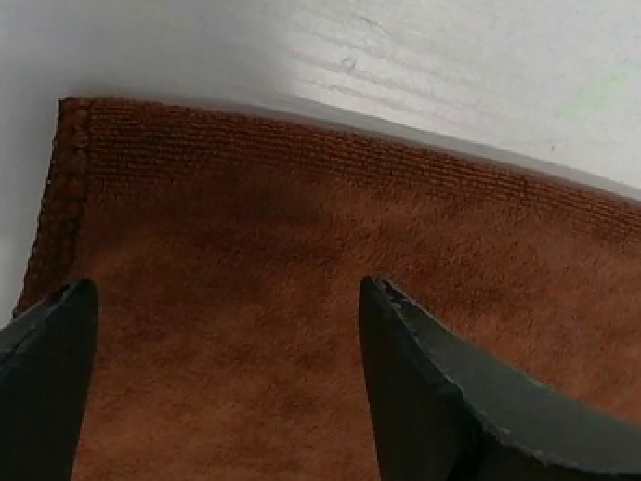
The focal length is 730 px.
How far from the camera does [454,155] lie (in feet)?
0.569

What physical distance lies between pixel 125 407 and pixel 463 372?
0.396 ft

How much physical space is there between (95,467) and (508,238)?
0.416ft

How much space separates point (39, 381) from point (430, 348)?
5.8cm

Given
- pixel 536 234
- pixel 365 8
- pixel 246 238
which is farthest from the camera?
pixel 536 234

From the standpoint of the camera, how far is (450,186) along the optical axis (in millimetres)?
176

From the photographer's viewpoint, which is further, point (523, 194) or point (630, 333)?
point (630, 333)

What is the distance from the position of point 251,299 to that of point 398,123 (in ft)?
0.187

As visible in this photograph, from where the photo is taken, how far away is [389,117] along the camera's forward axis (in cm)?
16.4

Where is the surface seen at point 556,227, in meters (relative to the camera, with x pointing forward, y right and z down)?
(0.191, 0.060, -0.004)

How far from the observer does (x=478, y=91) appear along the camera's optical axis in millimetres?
165

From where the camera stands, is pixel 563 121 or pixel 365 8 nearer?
pixel 365 8

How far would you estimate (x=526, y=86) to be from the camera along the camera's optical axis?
167mm

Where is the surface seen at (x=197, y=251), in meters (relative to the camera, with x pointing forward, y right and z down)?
(0.169, -0.029, 0.002)

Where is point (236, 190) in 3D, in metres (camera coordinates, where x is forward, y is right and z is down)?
(0.159, -0.019, -0.011)

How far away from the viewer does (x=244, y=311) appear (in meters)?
0.184

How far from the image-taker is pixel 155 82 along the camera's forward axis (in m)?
0.146

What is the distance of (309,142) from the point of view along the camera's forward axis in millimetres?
158

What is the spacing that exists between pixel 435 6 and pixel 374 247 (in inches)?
2.40

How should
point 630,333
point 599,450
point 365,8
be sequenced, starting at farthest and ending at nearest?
point 630,333 > point 365,8 > point 599,450

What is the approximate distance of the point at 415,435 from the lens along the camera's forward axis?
0.104 meters
